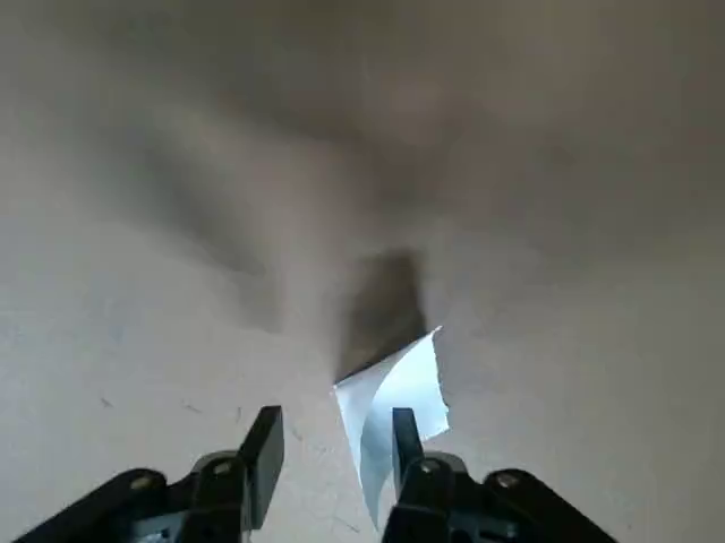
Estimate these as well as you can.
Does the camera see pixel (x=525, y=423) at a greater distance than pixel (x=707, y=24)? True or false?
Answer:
true
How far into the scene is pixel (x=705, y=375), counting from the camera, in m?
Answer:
approx. 0.21 metres
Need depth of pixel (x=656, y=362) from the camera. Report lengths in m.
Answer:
approx. 0.21 metres
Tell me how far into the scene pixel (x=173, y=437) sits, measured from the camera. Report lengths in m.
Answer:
approx. 0.19 metres
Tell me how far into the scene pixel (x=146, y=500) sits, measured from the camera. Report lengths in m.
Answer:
approx. 0.10 metres
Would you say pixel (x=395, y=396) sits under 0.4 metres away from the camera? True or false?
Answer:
true
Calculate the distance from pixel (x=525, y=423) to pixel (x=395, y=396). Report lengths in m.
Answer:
approx. 0.07 metres
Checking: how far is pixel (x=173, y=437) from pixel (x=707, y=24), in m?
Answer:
approx. 0.27 metres
